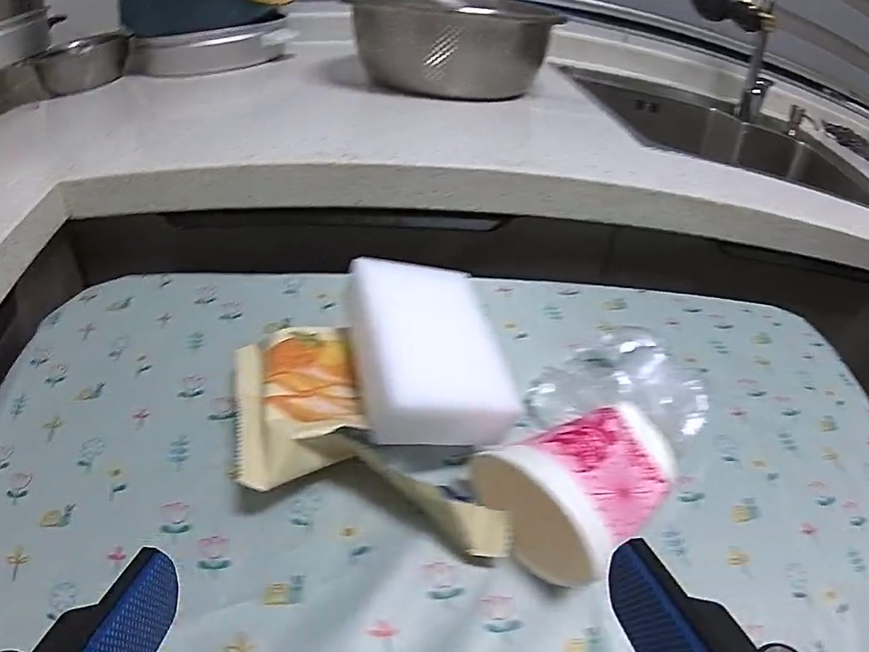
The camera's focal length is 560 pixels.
1. A vertical line sweeps across the photo from right to left. Which does it reach last, the white sponge block seen at (434,377) or the pink-and-white paper cup?
the white sponge block
2. If a level laser beam moves downward across the image from its top, which of the pink-and-white paper cup or the white sponge block seen at (434,377) does it cross first?
the white sponge block
3. With sorted(objs, key=lambda o: -o.x), would the pink-and-white paper cup appear after or before a detection at the image's centre column?
before
